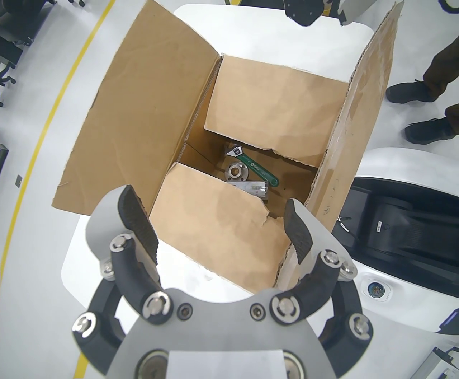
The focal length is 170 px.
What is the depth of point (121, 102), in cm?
22.4
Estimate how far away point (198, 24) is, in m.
0.482
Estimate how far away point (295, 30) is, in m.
0.401
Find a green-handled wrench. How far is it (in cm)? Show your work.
Pixel: (236, 151)
Opposite edges: (230, 148), (279, 182)
Apparent size = √((279 − 230)² + (182 − 148)²) = 60 px
Physical size ≈ 13.4 cm
Depth = focal length × physical size ÷ apparent size = 170 × 13.4 ÷ 60 = 38.0 cm
